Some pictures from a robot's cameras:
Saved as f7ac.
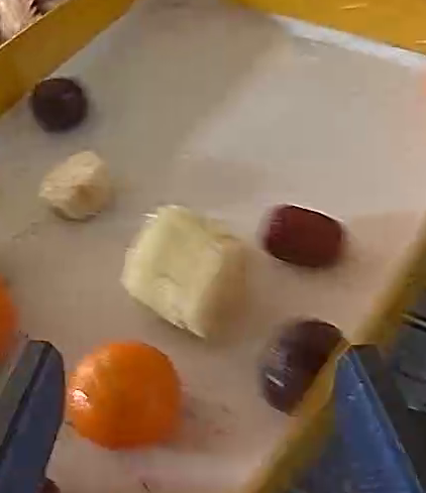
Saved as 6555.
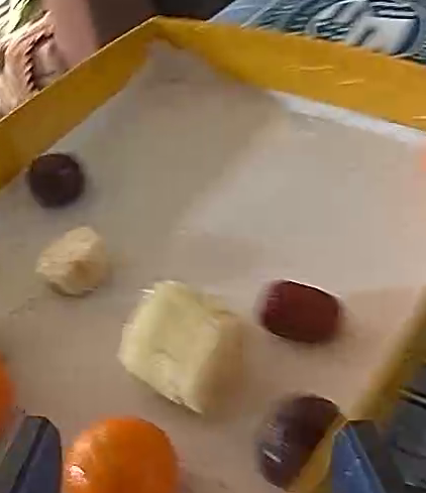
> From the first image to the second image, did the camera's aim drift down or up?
up
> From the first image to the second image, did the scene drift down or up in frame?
down
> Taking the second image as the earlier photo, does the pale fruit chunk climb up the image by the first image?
yes
